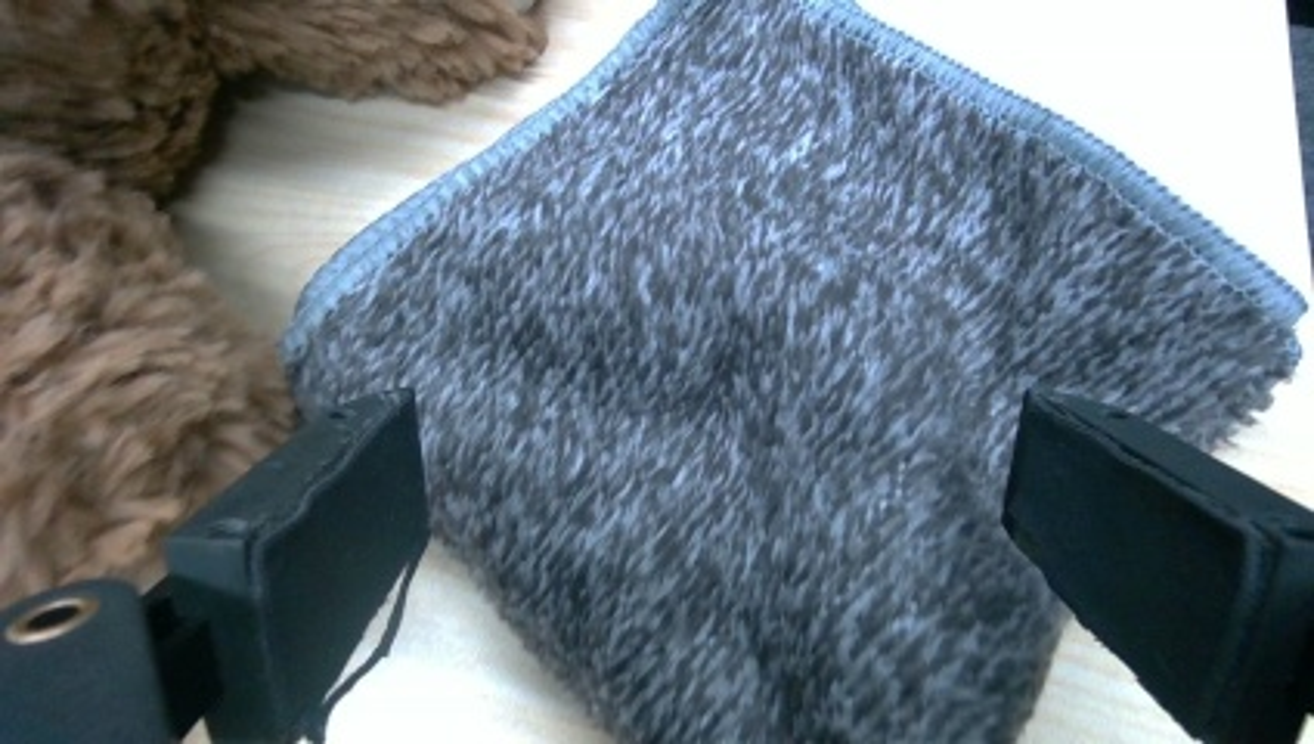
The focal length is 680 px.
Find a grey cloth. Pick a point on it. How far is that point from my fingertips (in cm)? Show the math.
Where the fingertips would meet: at (709, 410), depth ≈ 11.2 cm
Grey cloth: at (807, 385), depth ≈ 11.9 cm
Ahead = object depth − fingertip depth = 11.9 − 11.2 = 0.7 cm
Right of the fingertips ≈ 1.8 cm
Down from the fingertips ≈ -0.4 cm
Straight-line distance = √(ahead² + right² + down²) = √(0.7² + 1.8² + (-0.4)²) = 2.0 cm
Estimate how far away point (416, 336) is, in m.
0.109
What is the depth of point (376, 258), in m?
0.121
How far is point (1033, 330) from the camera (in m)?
0.122
